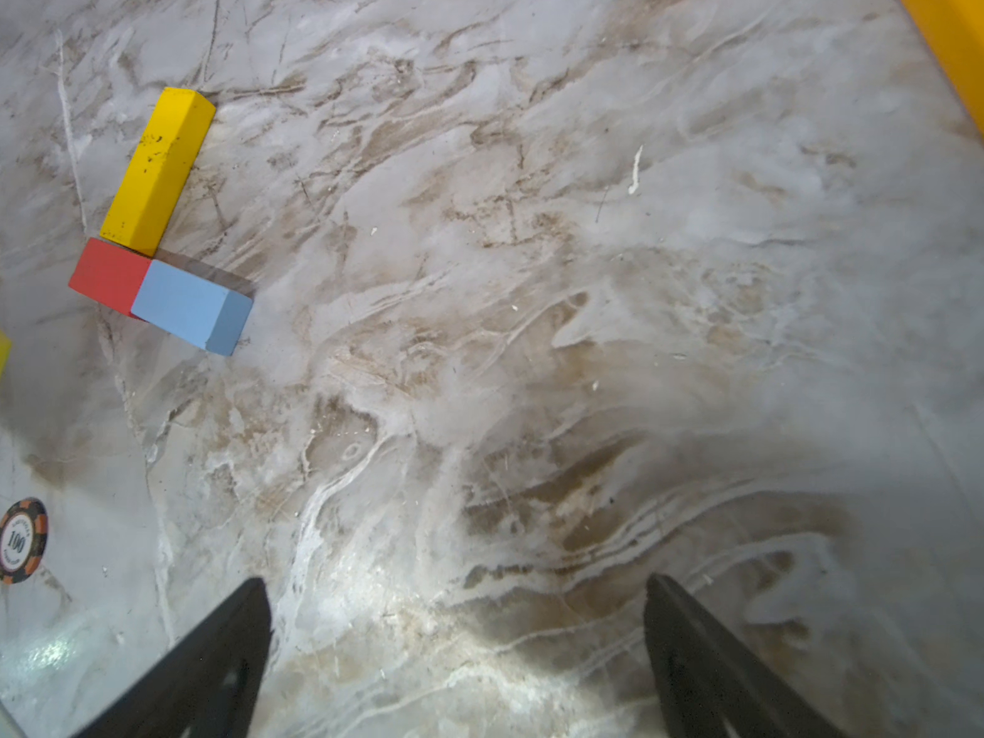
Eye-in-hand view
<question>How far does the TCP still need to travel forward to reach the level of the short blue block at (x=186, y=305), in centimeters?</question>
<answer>12.6 cm in the pointing direction.</answer>
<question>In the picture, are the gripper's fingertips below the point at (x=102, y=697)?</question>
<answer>No.</answer>
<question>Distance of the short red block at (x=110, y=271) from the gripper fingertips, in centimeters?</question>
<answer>Close to 24.6 cm.</answer>
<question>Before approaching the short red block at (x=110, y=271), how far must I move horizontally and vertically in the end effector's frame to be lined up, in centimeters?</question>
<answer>It's 18.8 cm left and 2.6 cm up.</answer>
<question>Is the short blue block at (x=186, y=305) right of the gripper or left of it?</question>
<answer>It's left for the short blue block at (x=186, y=305).</answer>
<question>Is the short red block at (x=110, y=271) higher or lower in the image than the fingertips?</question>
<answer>The short red block at (x=110, y=271) is higher in the image.</answer>
